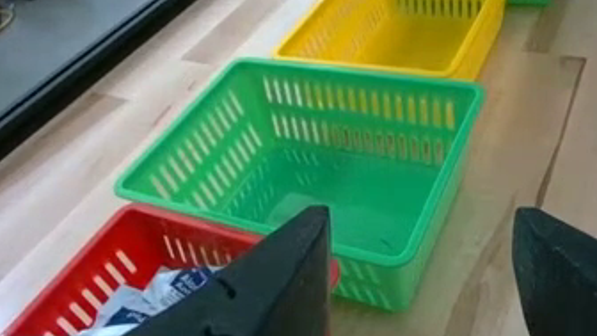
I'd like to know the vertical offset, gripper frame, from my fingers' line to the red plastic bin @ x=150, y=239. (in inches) Down by 3.2 in.
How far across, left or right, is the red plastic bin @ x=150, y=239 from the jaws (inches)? Left by 4.4 in.
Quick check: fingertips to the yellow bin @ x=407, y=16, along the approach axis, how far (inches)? About 13.8 in.
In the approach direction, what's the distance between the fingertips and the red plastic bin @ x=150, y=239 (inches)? About 5.2 in.
